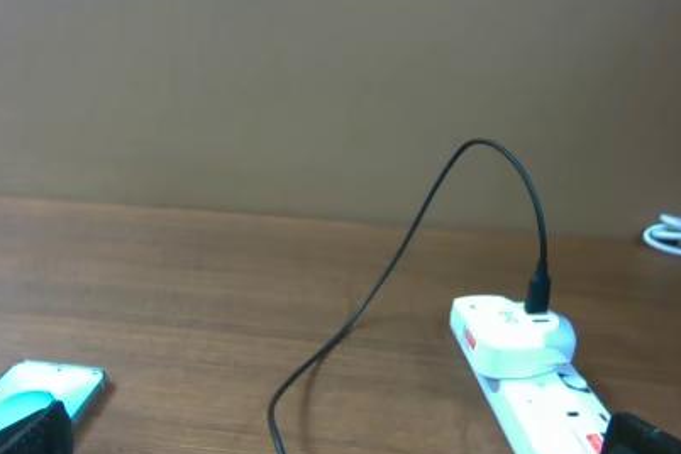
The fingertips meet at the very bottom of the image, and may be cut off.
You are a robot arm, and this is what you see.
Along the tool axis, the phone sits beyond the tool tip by 21 centimetres.
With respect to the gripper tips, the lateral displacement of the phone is 20 centimetres to the left.
